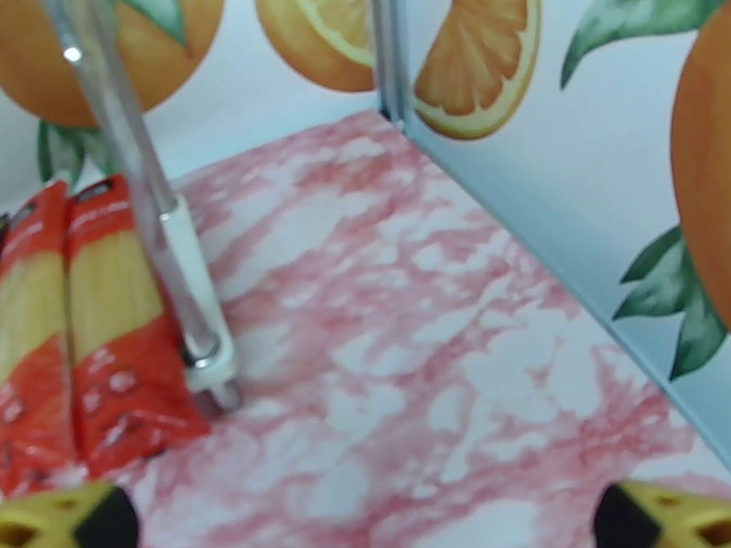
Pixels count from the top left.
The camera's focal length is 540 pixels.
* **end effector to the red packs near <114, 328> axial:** 0.187 m
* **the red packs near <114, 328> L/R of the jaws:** left
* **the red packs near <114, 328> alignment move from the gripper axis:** left: 0.153 m and down: 0.082 m
